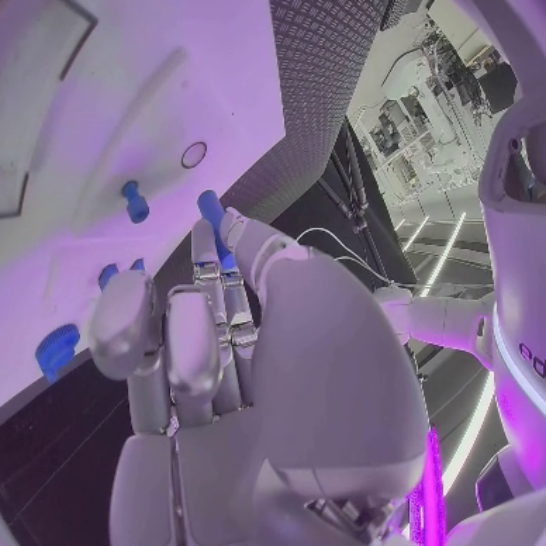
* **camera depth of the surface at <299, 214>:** 65.1 cm.
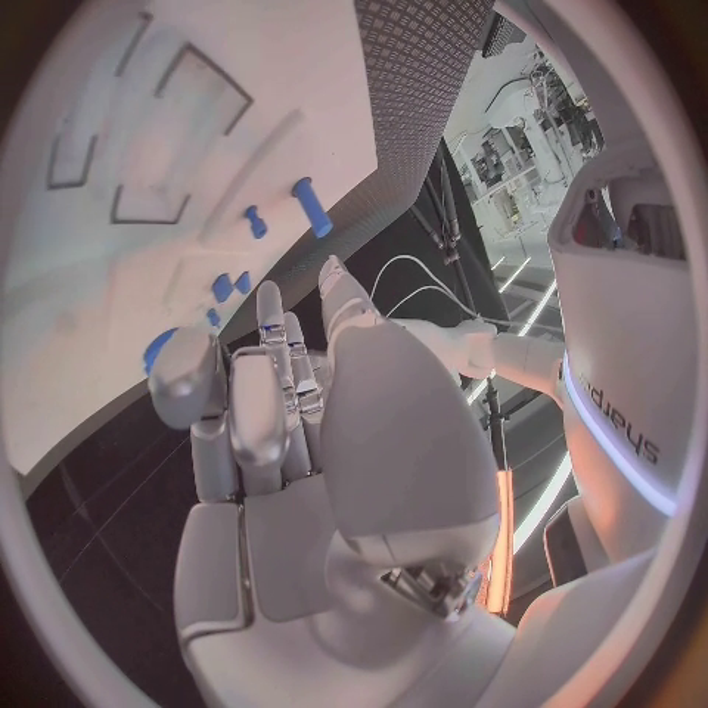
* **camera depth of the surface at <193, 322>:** 22.0 cm.
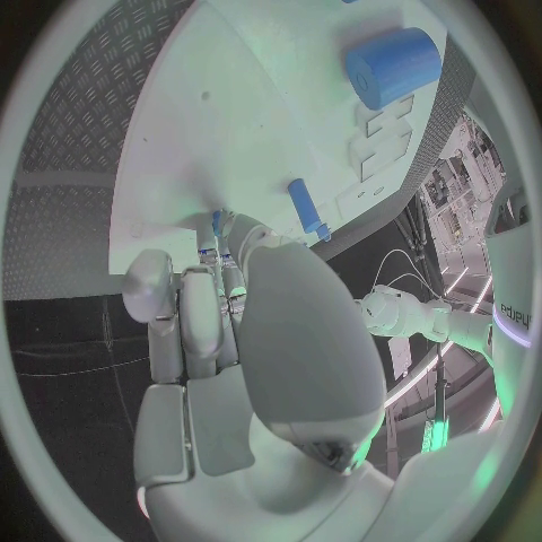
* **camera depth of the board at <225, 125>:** 7.4 cm.
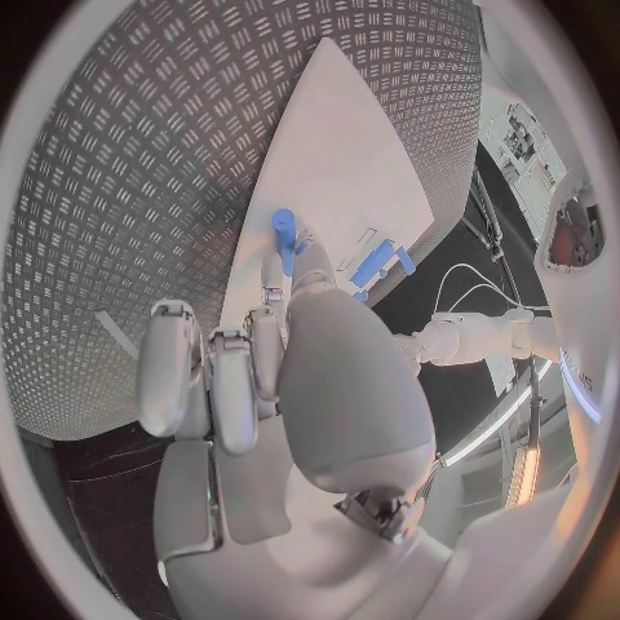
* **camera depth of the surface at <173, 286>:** 10.2 cm.
